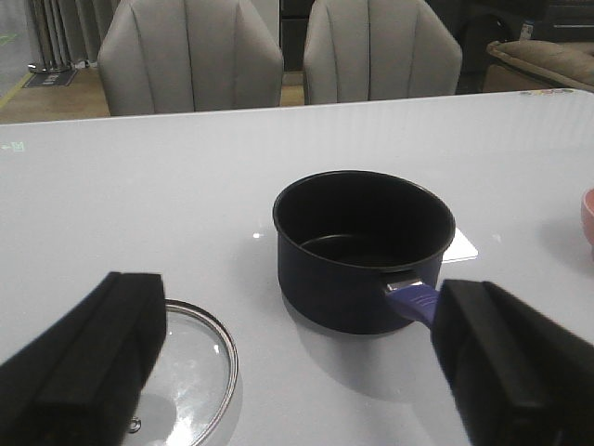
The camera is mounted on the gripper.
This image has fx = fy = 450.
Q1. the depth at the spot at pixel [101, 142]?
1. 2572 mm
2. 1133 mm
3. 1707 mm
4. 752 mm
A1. 4. 752 mm

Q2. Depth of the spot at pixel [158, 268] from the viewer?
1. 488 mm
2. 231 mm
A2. 1. 488 mm

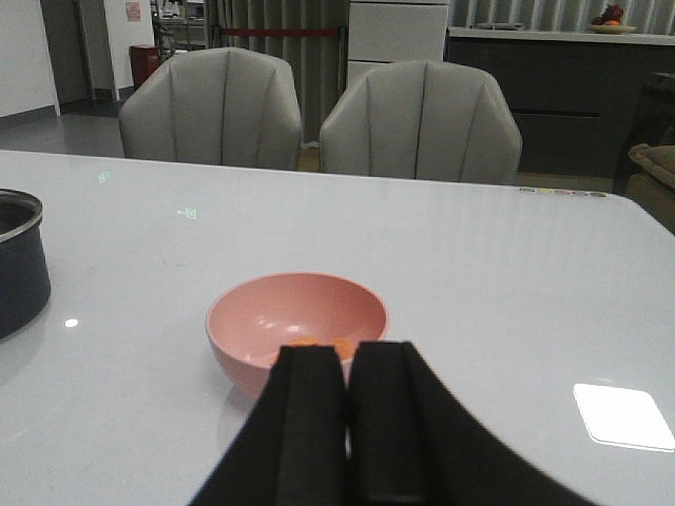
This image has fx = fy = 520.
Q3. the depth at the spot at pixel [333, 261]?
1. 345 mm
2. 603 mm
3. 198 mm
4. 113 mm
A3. 2. 603 mm

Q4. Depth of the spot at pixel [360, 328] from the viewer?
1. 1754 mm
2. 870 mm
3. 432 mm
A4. 3. 432 mm

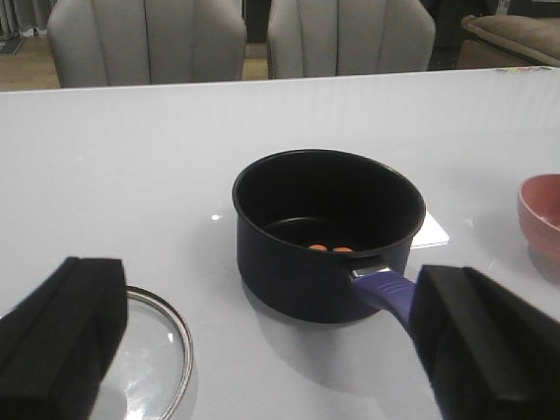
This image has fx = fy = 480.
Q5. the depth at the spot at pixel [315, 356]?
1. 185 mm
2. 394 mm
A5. 2. 394 mm

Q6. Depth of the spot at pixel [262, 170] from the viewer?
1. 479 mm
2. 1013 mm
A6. 1. 479 mm

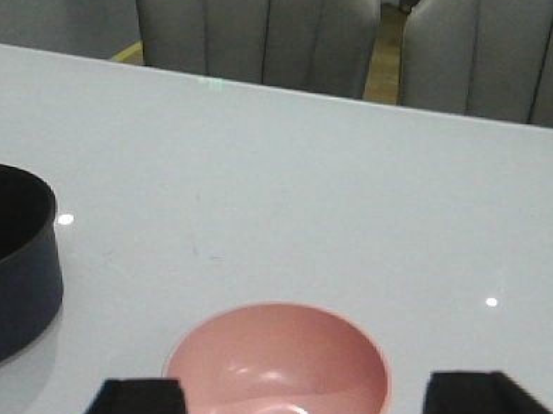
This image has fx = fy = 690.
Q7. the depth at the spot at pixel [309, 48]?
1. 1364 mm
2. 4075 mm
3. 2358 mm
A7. 1. 1364 mm

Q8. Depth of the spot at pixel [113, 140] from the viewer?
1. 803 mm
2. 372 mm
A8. 1. 803 mm

